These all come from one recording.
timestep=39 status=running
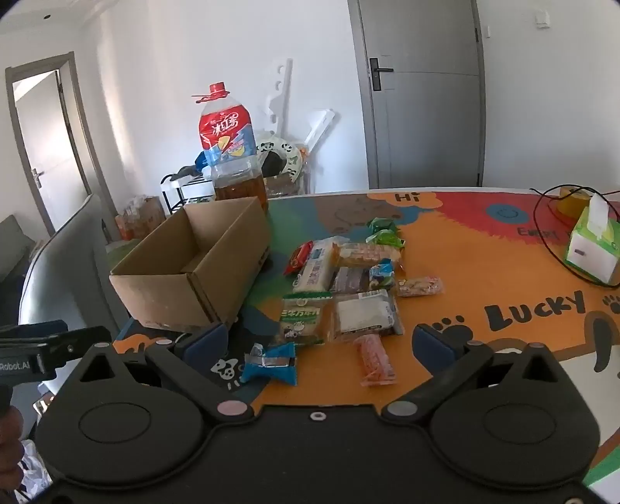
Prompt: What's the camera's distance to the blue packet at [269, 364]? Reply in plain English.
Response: I'd estimate 10.7 inches.

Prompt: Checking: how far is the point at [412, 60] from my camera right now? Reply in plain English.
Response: It's about 59.0 inches away.

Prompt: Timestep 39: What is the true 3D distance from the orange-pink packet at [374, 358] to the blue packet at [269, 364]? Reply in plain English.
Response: Close to 4.0 inches.

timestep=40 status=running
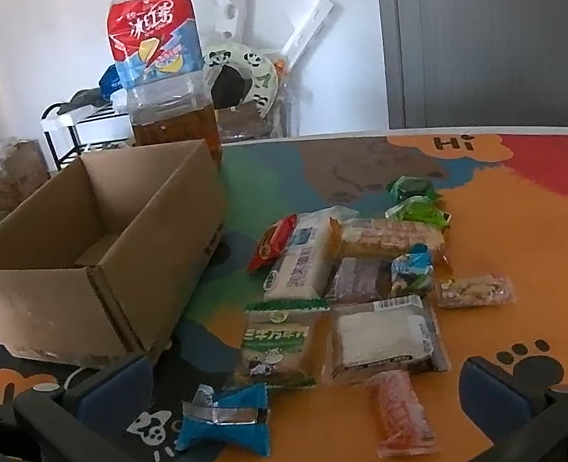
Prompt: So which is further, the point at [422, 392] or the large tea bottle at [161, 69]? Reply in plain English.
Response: The large tea bottle at [161, 69], by depth.

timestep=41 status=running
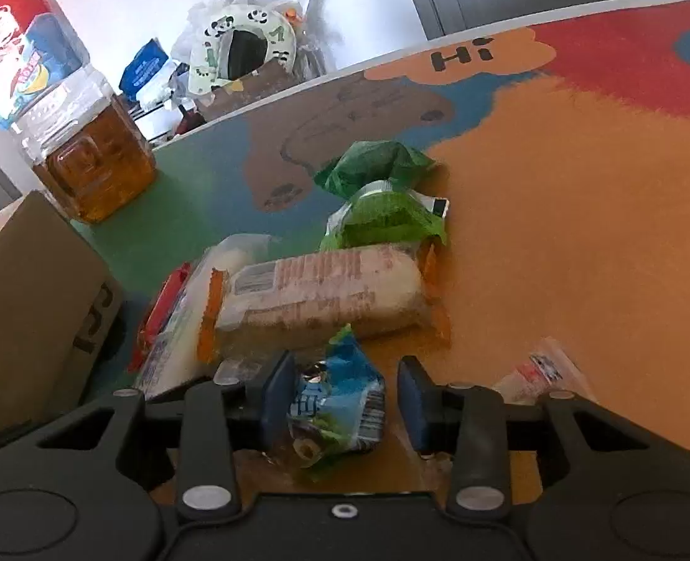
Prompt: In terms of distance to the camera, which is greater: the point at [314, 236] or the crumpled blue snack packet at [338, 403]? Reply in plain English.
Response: It would be the point at [314, 236].

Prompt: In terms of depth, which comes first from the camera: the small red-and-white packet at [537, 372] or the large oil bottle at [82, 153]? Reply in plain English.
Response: The small red-and-white packet, I think.

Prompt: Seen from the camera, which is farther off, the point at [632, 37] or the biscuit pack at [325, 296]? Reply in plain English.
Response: Looks like the point at [632, 37].

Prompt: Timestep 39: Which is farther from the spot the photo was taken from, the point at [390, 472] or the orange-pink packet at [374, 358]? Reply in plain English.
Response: The orange-pink packet at [374, 358] sits farther back.

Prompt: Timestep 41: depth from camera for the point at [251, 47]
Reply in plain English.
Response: The point at [251, 47] sits about 56.4 inches away.

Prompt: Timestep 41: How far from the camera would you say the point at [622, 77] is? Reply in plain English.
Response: About 9.6 inches.

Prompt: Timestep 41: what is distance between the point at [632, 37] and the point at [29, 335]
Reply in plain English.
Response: Estimated: 17.8 inches.

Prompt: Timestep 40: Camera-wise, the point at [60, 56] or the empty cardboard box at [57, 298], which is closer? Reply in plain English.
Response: That would be the empty cardboard box at [57, 298].

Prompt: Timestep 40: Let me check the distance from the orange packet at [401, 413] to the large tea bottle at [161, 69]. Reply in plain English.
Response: About 17.9 inches apart.

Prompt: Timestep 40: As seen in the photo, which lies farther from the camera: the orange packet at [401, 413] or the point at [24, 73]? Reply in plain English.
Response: I'd go with the point at [24, 73].

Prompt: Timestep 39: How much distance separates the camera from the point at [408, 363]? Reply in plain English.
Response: That's 10.7 inches.

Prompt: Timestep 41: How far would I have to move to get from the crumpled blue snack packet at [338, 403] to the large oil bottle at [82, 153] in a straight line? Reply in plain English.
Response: That's roughly 14.4 inches.

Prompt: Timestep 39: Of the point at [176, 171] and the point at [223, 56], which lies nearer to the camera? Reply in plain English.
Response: Closer: the point at [223, 56]

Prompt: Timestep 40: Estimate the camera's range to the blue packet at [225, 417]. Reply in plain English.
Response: 10.7 inches from the camera.

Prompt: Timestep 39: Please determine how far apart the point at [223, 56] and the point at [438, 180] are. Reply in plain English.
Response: Estimated: 71.8 inches.

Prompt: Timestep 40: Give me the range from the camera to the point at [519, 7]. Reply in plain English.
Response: Looks like 65.0 inches.

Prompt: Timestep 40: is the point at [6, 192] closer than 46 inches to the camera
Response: No

